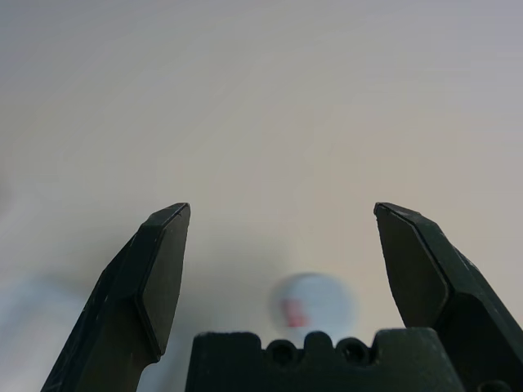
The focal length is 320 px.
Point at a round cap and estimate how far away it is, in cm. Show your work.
Location: (315, 302)
Edge pixels: (271, 311), (354, 302)
Size in pixels = √((354 − 271)² + (311 − 302)²) = 83 px
Physical size ≈ 5.5 cm
Depth = focal length × physical size ÷ size in pixels = 320 × 5.5 ÷ 83 = 21.2 cm
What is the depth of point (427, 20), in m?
0.44
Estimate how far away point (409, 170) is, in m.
0.28
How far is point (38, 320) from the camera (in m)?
0.22
